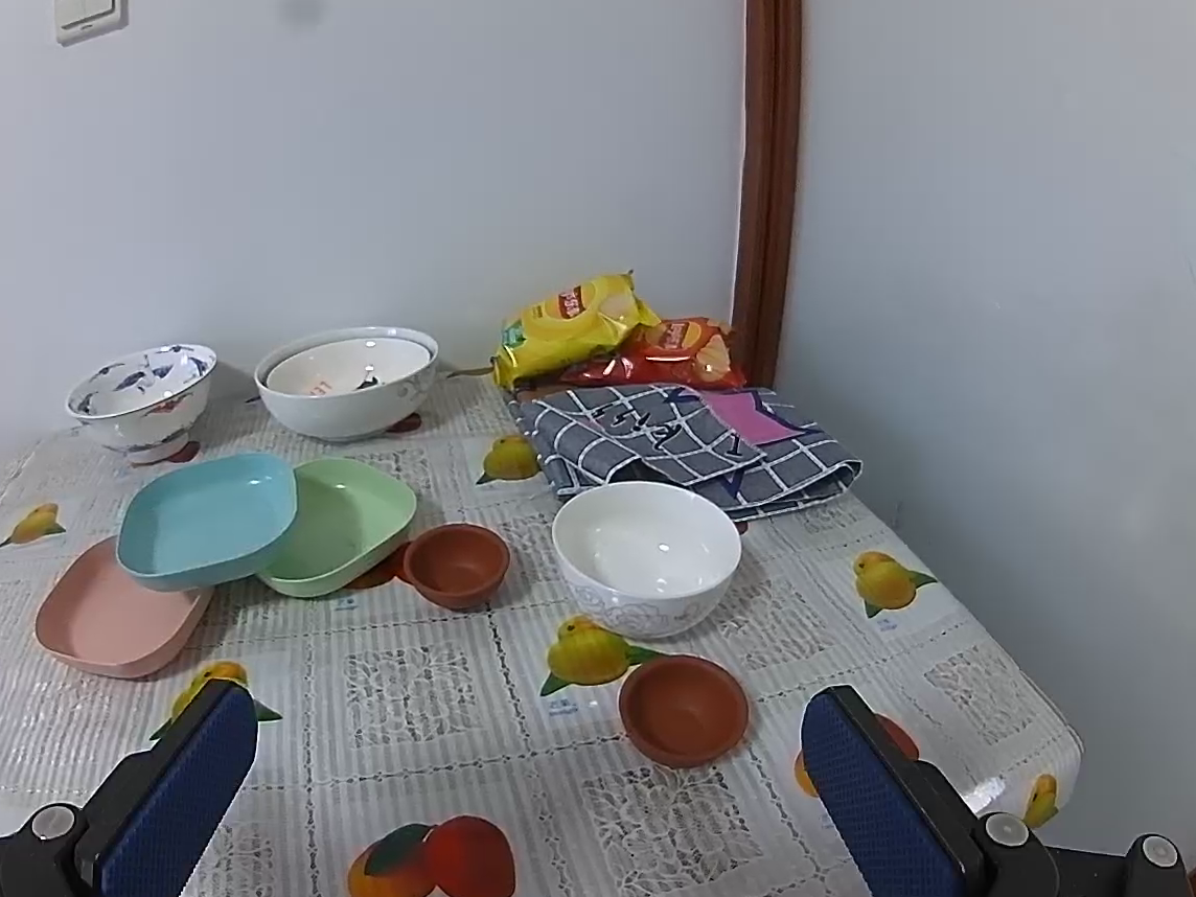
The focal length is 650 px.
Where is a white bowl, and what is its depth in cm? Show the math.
Position in the image: (648, 557)
Edge pixels: (558, 560), (739, 560)
Span in the image = 739 - 558 = 181 px
Real span: about 11.6 cm
Distance = focal length * real span / span in the image = 650 * 11.6 / 181 = 41.7 cm
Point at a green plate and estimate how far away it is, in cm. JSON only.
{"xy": [358, 510], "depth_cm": 52.4}
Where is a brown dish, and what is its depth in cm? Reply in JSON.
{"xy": [683, 708], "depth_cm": 34.7}
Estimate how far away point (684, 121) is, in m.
0.685
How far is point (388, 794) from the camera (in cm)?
31.3
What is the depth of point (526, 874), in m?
0.277
